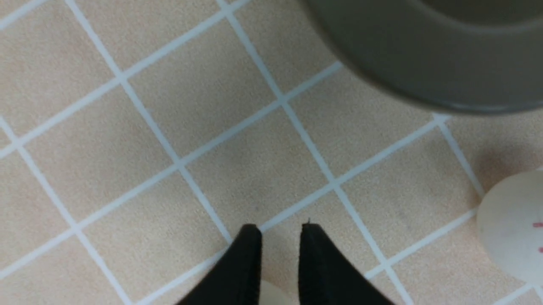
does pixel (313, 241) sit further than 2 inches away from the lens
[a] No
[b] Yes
[b] Yes
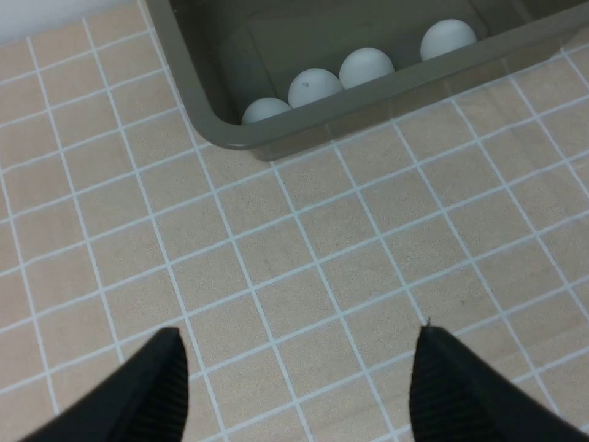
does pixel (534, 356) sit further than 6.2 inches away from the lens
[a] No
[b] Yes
[b] Yes
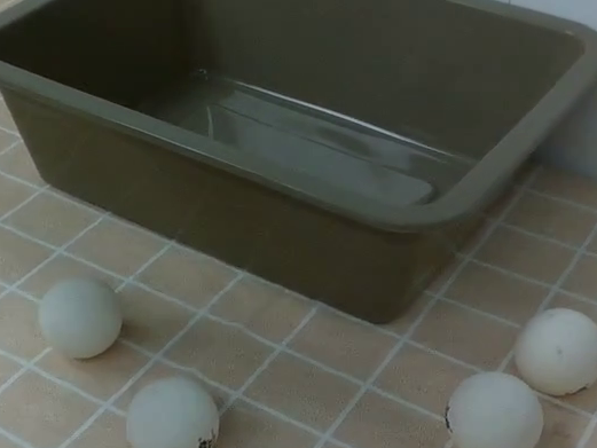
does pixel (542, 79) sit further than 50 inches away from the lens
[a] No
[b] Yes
[a] No
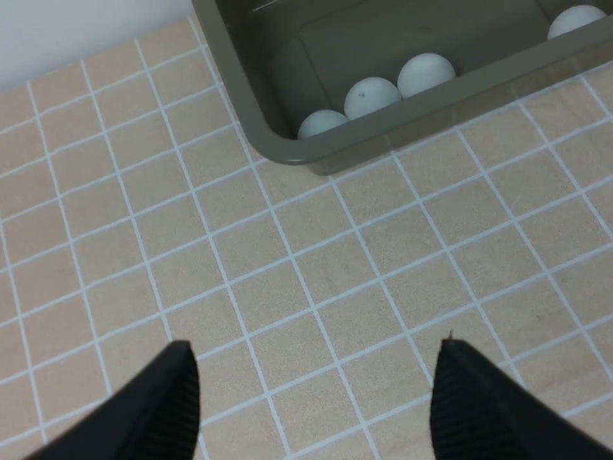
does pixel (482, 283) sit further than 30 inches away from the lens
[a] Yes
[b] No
[b] No
